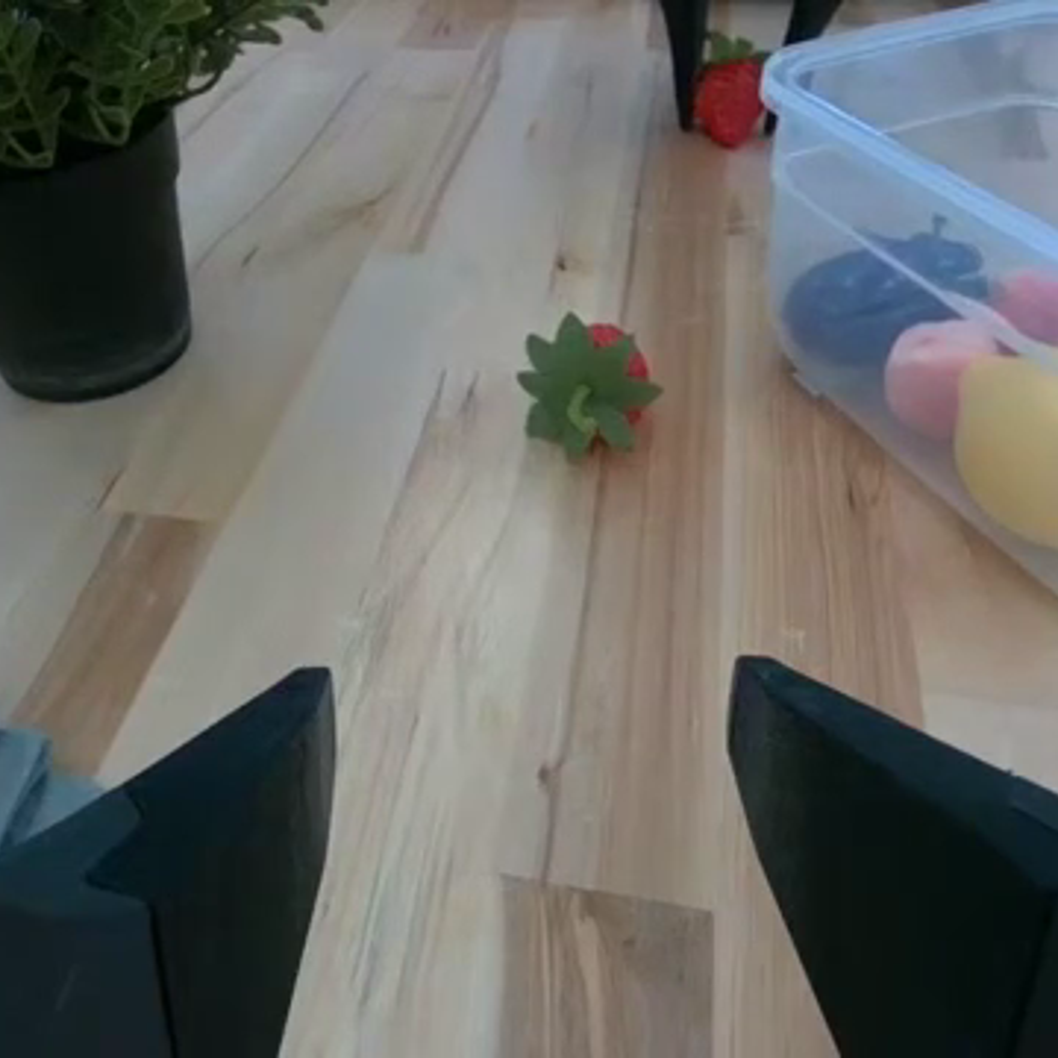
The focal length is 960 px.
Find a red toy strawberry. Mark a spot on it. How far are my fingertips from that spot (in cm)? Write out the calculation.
Where the fingertips would meet: pixel (526, 706), depth ~ 11.0 cm
Red toy strawberry: pixel (589, 383), depth ~ 25.8 cm
Forward = object depth - fingertip depth = 25.8 - 11.0 = 14.8 cm
Right of the fingertips ~ 3.1 cm
Down from the fingertips ~ -6.1 cm
Total distance = sqrt(forward**2 + right**2 + down**2) = sqrt(14.8**2 + 3.1**2 + (-6.1)**2) = 16.3 cm
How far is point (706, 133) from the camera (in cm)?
42.0
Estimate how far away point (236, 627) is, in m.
0.234
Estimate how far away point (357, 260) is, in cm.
35.7
